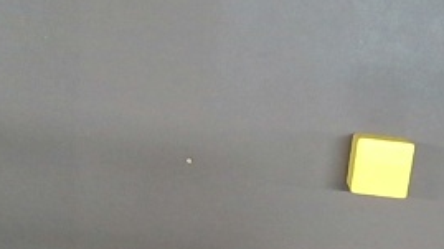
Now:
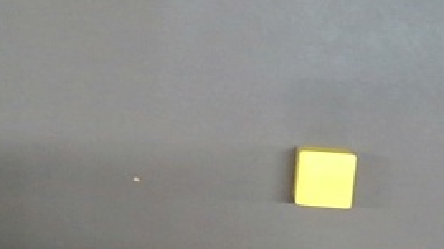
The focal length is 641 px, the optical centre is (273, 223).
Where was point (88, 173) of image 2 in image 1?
[140, 153]
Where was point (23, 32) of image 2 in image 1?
[82, 7]
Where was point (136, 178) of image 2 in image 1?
[188, 160]
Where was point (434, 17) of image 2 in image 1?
out of view
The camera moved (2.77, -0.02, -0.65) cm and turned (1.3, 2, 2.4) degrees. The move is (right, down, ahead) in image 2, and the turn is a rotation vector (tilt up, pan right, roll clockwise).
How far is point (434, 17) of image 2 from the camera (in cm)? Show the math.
In image 1: out of view, so can't triangulate
Depth by eye ≈ 57.9 cm
